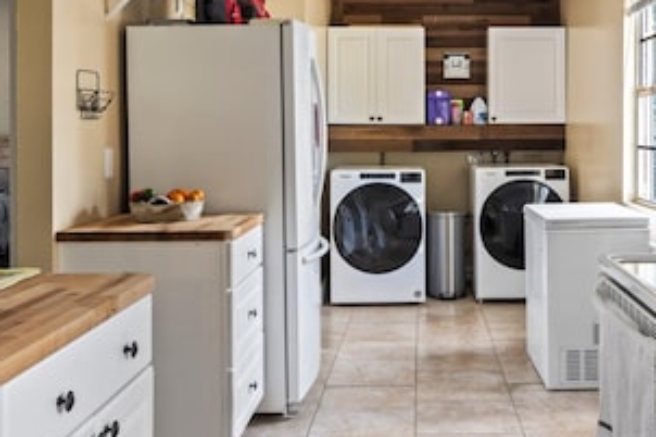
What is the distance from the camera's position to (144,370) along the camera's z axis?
7.08ft

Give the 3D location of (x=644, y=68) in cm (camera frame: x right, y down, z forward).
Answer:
(176, -83, 432)

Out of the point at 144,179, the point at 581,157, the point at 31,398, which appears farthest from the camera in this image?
the point at 581,157

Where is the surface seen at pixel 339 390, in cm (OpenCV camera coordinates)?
(7, 82, 405)

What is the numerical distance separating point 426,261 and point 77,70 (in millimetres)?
3567

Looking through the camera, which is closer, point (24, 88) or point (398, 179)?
point (24, 88)

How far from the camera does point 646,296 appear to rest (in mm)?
1799

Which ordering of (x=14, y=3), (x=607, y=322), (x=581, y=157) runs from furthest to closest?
(x=581, y=157), (x=14, y=3), (x=607, y=322)

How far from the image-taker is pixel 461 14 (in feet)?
20.8

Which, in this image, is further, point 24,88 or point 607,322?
point 24,88

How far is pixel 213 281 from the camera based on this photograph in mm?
3053

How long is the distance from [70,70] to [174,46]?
57 cm

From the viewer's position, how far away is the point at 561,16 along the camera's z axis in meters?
6.19

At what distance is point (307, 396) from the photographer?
3980 mm

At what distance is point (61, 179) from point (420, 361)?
2241mm

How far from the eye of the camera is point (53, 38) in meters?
2.86

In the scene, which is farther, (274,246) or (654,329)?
(274,246)

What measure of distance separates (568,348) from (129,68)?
236 cm

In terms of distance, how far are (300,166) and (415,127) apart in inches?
116

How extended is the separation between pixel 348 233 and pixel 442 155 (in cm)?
113

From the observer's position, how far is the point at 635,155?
14.7 ft

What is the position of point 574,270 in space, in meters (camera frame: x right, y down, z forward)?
(1.19, 0.25, 3.85)

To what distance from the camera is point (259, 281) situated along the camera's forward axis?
11.5 feet
